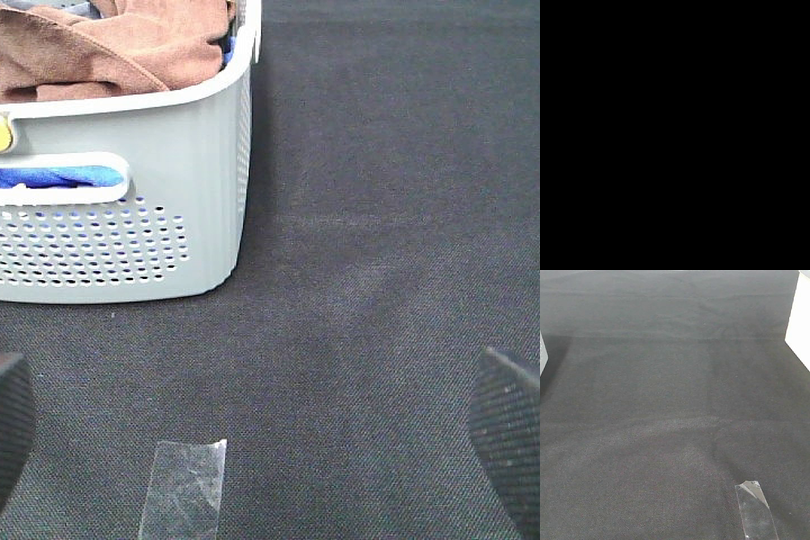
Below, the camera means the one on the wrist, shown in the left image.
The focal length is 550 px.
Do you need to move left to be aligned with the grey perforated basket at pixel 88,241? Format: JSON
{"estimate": true}
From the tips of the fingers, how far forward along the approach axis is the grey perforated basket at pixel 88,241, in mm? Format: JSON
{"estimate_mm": 234}
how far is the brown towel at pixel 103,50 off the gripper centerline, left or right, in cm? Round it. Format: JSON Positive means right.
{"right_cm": -11}
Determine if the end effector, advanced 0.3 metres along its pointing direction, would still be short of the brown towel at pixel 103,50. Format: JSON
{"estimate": true}
